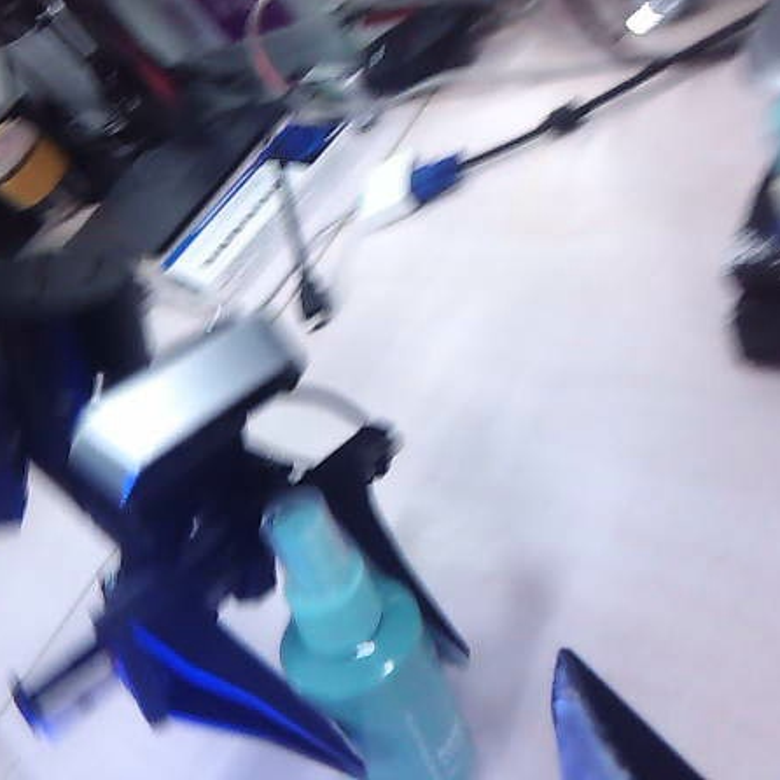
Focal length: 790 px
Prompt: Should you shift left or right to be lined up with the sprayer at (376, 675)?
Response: right

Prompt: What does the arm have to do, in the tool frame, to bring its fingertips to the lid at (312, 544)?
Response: right: 0.3 centimetres, down: 9.1 centimetres and forward: 11.2 centimetres

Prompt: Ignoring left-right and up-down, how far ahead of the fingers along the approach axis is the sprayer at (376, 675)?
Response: about 9.3 centimetres

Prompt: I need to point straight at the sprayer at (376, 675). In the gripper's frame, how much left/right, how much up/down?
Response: right: 2.3 centimetres and down: 12.6 centimetres

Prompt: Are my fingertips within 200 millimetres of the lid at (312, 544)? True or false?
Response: true

